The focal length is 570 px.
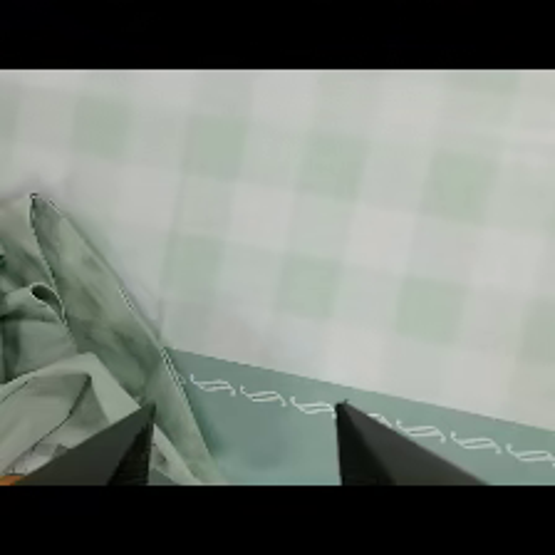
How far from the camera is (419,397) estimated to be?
37.2 centimetres

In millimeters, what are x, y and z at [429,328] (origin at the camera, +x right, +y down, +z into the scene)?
(122, 12, 368)

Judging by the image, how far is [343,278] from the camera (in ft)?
1.23

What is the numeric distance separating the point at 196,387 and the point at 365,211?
163mm

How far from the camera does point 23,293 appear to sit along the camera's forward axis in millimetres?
386

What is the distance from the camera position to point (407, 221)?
1.198 feet

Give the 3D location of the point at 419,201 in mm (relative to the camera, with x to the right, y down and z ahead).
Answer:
(114, -69, 363)

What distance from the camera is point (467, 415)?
1.209 feet

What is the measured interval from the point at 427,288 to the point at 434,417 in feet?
0.28

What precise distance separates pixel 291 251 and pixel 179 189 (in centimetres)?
8.6

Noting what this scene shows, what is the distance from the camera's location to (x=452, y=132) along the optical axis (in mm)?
357

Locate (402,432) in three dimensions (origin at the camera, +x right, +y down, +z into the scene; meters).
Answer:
(0.107, 0.081, 0.375)

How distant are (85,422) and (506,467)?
0.28 metres

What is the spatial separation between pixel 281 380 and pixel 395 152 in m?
0.17

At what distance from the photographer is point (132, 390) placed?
395 millimetres

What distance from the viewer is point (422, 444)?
1.225ft

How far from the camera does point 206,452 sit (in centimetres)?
39.1

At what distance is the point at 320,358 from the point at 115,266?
0.508 feet
